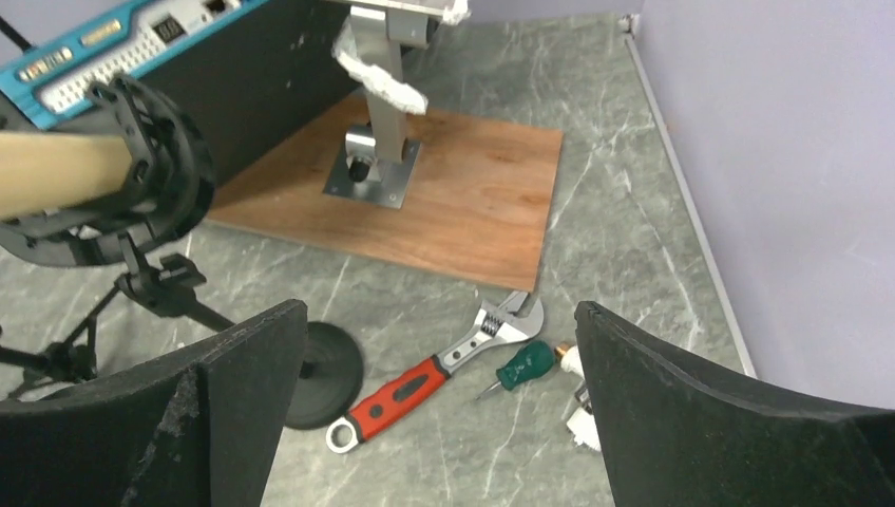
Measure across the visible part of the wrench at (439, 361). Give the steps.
True span ≈ 25.5 cm
Edges: (326, 432), (538, 300)
Span in pixels = sqrt((538 - 326)^2 + (432 - 300)^2) = 250 px
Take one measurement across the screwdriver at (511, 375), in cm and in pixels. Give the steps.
True span ≈ 9.3 cm
Edges: (475, 400), (552, 348)
Span in pixels = sqrt((552 - 475)^2 + (400 - 348)^2) = 93 px
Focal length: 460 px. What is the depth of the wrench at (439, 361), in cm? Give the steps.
Depth = focal length * true span / span in pixels = 460 * 25.5 / 250 = 46.9 cm
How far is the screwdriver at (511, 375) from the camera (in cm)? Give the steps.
Depth = focal length * true span / span in pixels = 460 * 9.3 / 93 = 46.0 cm
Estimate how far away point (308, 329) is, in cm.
48.5
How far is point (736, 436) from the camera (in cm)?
6.1
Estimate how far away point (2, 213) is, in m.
0.177
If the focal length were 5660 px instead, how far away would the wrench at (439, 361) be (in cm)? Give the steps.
Depth = focal length * true span / span in pixels = 5660 * 25.5 / 250 = 577.3 cm
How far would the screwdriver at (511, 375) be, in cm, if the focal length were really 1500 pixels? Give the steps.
Depth = focal length * true span / span in pixels = 1500 * 9.3 / 93 = 150.0 cm
